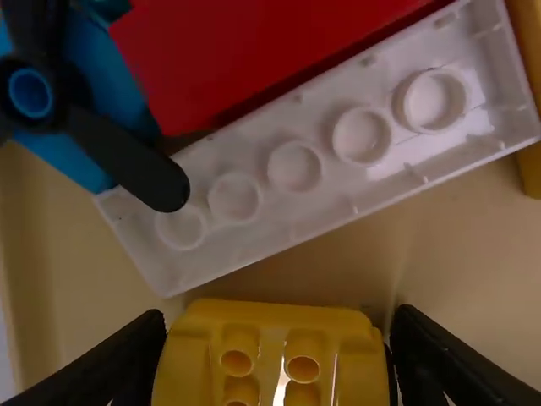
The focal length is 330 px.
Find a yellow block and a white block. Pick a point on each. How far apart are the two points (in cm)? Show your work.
Yellow block: pixel (270, 364), depth ≈ 8.1 cm
White block: pixel (313, 161), depth ≈ 7.4 cm
Gap across the image ≈ 5.0 cm
Depth gap = 8.1 − 7.4 = 0.7 cm
Straight-line distance = √(gap across the image² + depth gap²) = √(5.0² + 0.7²) = 5.0 cm
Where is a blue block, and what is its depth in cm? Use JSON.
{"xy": [101, 68], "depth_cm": 6.6}
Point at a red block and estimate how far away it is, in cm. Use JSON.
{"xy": [254, 50], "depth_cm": 5.1}
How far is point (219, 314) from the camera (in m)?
0.086
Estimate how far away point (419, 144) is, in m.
0.071
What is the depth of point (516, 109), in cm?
6.5
